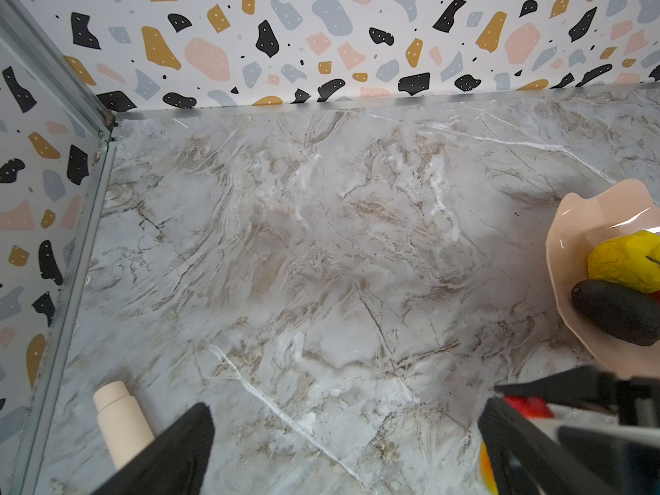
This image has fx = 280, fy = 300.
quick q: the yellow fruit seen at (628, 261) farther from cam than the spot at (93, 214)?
no
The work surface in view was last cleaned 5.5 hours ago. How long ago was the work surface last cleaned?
The work surface was last cleaned 5.5 hours ago.
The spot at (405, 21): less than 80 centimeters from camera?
yes
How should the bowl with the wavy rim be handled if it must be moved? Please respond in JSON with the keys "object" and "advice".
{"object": "bowl with the wavy rim", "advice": "Keep it level and support it securely so that its contents do not spill, and avoid knocking the rim."}
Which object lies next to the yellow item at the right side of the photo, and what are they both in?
A dark, oval object resembling an avocado lies next to the yellow item, and both are in a pale pink bowl.
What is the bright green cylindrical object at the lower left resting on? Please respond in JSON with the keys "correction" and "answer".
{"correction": "The cylindrical object at the lower left is cream-coloured, not bright green.", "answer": "It is resting on a marble-patterned surface."}
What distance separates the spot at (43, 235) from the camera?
That's 37.4 centimeters.
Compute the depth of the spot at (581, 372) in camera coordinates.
It's roughly 17.0 centimeters from the lens.
